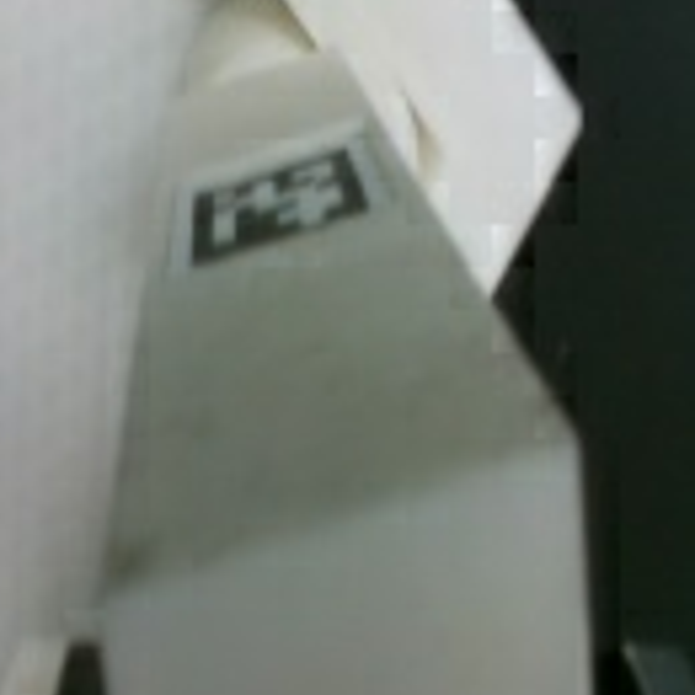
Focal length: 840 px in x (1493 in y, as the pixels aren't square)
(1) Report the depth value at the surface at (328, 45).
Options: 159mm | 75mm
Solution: 159mm
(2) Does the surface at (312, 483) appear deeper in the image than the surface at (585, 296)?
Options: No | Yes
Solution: No
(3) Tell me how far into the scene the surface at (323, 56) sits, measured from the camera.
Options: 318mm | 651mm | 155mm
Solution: 155mm
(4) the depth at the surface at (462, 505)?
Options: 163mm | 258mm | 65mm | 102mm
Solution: 65mm
